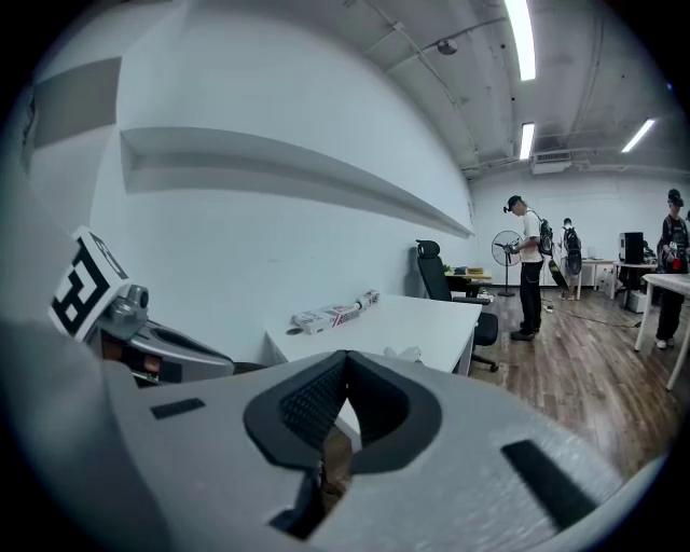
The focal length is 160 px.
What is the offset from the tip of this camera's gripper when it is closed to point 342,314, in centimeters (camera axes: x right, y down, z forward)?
(-0.8, 12.1, 57.3)

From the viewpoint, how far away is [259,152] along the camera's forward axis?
52.5cm

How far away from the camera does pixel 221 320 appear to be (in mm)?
506

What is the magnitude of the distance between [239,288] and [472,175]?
5278 mm

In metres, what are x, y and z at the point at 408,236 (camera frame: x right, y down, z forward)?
(0.557, -0.330, 1.385)

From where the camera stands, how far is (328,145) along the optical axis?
0.632 m

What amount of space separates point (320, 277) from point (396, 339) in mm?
462

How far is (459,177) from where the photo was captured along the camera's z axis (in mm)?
2767

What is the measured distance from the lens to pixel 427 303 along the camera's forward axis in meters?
0.821

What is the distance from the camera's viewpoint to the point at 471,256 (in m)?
3.696

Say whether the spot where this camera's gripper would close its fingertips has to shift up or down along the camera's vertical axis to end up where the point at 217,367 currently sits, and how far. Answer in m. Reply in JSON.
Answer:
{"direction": "down", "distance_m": 0.043}

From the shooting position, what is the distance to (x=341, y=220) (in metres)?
0.884

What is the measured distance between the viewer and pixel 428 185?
1.393 metres

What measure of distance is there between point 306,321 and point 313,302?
15.9 cm

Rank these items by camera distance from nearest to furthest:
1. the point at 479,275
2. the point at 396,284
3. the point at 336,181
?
the point at 336,181
the point at 396,284
the point at 479,275

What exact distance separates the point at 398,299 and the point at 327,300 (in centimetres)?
44.8

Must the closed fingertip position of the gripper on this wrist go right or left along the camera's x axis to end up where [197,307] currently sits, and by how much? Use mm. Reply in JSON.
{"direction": "left", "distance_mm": 515}

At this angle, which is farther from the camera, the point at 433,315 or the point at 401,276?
the point at 401,276

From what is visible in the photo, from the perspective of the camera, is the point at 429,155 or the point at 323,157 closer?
the point at 323,157

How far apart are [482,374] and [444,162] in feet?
9.192

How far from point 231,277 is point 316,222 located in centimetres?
46.0

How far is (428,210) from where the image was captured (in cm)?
155.8

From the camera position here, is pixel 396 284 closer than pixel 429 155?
Yes

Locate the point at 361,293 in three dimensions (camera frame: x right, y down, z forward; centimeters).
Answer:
(9.8, 12.5, 98.8)

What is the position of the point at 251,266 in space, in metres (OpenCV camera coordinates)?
(-0.368, -0.026, 0.586)

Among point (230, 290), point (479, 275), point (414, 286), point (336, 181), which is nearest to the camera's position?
point (230, 290)

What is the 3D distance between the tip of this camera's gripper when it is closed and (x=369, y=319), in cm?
61.0
